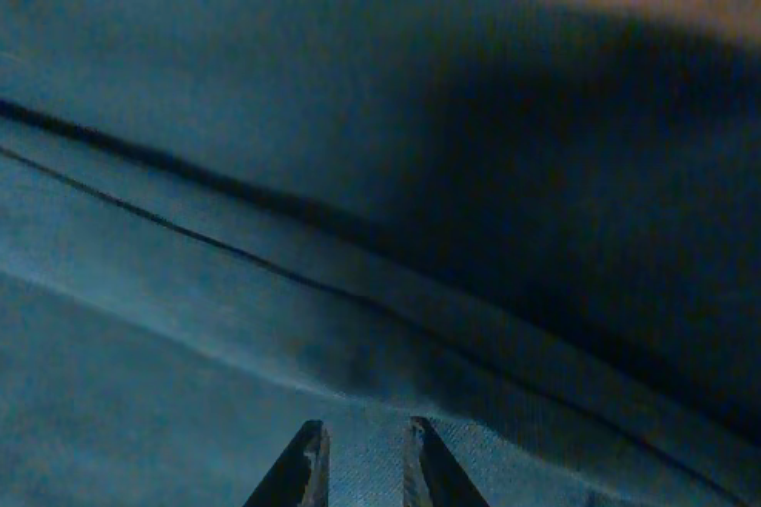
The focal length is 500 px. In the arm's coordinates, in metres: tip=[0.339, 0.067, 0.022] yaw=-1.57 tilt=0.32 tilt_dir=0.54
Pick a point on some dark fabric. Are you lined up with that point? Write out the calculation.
Dark fabric: at (108, 308)
Spot straight below the gripper: (383, 401)
Offset right in the image ≈ -0.078 m
Offset up in the image ≈ 0.018 m
Image right, in the arm's axes = (cos(yaw), sin(yaw)) = (cos(-1.57), sin(-1.57)) = (0.001, -1.000)
Image up, in the arm's axes = (-sin(yaw), cos(yaw)) = (1.000, 0.001)
Move = offset right × image right + offset up × image up = -0.078 × (0.001, -1.000) + 0.018 × (1.000, 0.001) = (0.018, 0.078) m
Goal = tip + move = (0.339, 0.067) + (0.018, 0.078) = (0.357, 0.145) m
Distance to move = √(0.018² + 0.078²) = 0.080 m
Lined up (within 0.02 m)? 0.080 ≥ 0.02, so no
